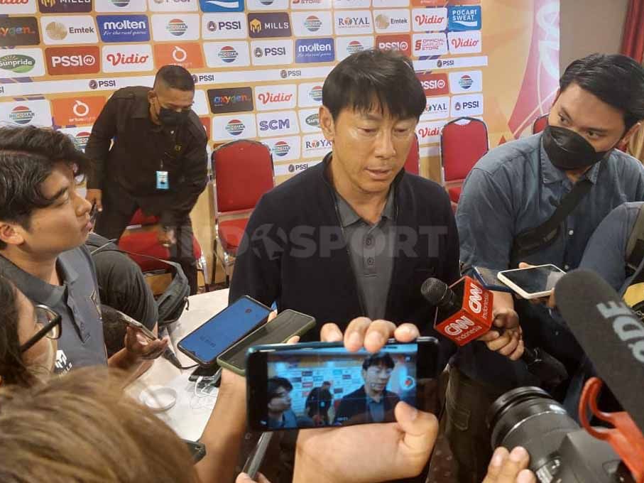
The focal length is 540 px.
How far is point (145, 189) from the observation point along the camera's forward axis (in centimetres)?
331

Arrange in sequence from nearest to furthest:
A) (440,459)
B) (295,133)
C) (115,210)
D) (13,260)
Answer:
1. (13,260)
2. (440,459)
3. (115,210)
4. (295,133)

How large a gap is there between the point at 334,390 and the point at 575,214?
1153mm

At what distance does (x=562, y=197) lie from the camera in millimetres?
1601

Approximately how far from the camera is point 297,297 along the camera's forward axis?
138cm

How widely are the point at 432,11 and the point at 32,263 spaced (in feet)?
12.2

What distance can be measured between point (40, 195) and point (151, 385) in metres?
0.65

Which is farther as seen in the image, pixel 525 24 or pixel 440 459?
pixel 525 24

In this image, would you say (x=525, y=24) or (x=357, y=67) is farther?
(x=525, y=24)

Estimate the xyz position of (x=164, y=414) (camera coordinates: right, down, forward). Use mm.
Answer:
(-397, 435, 1354)

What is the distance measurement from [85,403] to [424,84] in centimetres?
407

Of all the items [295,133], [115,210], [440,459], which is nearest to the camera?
[440,459]

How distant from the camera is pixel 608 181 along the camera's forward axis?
1650mm

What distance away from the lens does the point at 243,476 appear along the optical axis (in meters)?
0.71

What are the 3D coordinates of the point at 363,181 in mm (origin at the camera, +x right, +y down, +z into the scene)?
(102, -147, 1331)

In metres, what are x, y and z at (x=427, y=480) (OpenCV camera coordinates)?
(0.40, 0.90, 2.05)

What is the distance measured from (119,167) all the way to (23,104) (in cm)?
74

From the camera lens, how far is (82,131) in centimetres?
344

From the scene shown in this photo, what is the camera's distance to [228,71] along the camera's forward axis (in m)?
3.67

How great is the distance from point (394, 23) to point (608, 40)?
209cm

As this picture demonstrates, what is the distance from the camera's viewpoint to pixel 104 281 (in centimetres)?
173

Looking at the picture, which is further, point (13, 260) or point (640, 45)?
point (640, 45)

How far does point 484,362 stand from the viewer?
1.54m
